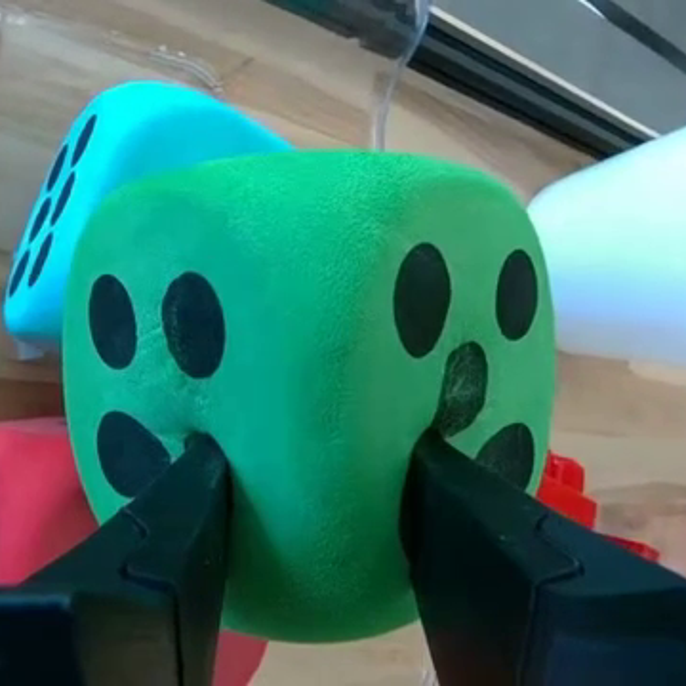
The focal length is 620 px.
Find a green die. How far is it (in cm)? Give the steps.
Position in the image: (311, 321)
Endpoints: (308, 151), (308, 641)
Span in pixels = 641 - 151 = 490 px
Physical span ≈ 7.4 cm
Depth = focal length · physical span / span in pixels = 620 · 7.4 / 490 = 9.4 cm
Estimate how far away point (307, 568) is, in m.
0.09
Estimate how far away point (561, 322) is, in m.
0.36
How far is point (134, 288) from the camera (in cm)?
10.5
